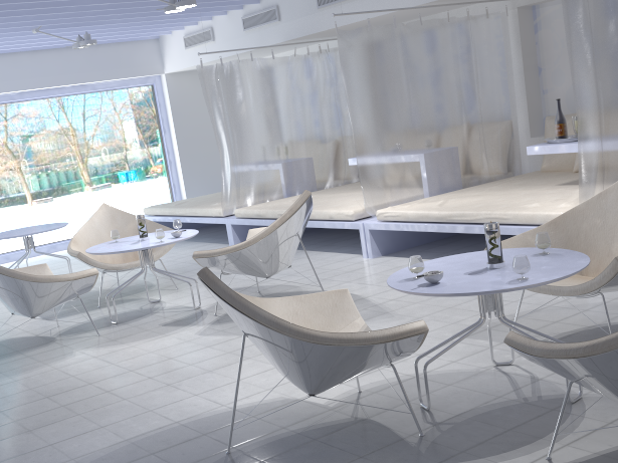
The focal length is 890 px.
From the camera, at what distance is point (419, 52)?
763cm

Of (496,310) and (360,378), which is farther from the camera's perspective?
(360,378)

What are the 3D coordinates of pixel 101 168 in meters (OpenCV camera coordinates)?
(-3.06, -0.93, 13.16)

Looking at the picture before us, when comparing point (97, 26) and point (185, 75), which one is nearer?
point (97, 26)

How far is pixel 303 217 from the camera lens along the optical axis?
19.8 ft

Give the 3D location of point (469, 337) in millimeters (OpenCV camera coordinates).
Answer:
(837, 555, 4643)

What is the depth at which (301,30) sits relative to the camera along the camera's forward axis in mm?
9189

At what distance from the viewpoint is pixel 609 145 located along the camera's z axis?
566 cm

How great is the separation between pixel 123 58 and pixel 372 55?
5050 mm

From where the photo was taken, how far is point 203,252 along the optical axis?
19.4 ft

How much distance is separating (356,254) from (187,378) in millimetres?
3219

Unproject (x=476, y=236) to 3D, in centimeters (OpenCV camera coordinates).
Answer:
(143, 5, 765)

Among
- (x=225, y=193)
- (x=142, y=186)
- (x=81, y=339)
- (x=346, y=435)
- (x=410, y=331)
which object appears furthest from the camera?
(x=142, y=186)

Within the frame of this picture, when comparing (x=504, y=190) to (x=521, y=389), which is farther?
(x=504, y=190)

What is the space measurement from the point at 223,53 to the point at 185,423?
7188mm

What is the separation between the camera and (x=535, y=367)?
403 centimetres

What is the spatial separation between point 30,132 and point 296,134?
15.7 ft

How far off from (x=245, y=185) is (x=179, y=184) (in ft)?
9.90

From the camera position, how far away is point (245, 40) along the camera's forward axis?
33.0 feet

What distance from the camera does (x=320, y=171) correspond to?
981 cm

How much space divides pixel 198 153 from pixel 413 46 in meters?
5.11

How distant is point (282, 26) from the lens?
944 centimetres

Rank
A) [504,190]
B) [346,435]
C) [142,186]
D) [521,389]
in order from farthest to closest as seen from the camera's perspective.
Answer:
[142,186] → [504,190] → [521,389] → [346,435]
